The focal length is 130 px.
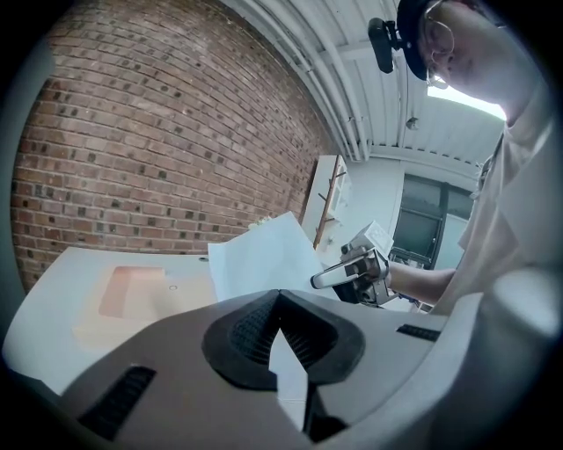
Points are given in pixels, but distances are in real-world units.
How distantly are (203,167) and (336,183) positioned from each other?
1.216 metres

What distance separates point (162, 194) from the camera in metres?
0.518

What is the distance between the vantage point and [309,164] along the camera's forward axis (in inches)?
56.11

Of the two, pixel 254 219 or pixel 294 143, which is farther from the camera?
pixel 294 143

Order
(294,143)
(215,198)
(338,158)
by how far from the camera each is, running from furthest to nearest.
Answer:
(294,143) > (338,158) > (215,198)

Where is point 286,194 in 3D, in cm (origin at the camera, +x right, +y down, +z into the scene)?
(5.8, -29.1, 125.0)

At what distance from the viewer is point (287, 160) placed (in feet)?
3.743

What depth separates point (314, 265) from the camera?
0.232 metres

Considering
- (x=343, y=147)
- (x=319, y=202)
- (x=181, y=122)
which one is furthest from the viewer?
(x=343, y=147)

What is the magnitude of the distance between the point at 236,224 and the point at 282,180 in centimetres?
57.8

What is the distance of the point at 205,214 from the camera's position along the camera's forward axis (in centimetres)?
72.4

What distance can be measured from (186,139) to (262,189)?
2.015ft

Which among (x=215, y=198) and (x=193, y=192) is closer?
(x=193, y=192)

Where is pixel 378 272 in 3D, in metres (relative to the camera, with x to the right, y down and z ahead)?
(0.174, 0.084, 0.196)

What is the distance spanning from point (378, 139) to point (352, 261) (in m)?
2.963

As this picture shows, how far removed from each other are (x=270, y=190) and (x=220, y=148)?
1.683ft

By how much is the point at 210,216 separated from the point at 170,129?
52.6 centimetres

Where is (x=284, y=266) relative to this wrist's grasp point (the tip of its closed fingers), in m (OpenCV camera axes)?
(0.000, 0.020, 0.117)

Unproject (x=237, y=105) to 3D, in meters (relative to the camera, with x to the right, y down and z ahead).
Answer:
(-0.269, -0.761, 0.656)

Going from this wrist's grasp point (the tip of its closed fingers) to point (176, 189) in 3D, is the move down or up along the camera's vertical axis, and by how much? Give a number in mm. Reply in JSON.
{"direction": "up", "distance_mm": 236}

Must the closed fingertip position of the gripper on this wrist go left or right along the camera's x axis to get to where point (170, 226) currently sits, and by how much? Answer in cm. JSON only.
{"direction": "left", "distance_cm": 58.6}

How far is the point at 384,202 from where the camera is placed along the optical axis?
6.517 ft

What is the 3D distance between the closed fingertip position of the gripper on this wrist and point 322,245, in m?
1.830

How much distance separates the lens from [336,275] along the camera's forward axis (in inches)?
8.04

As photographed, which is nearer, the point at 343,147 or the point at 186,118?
the point at 186,118

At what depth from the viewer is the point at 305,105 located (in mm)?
1126

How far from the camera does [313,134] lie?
1.352 metres
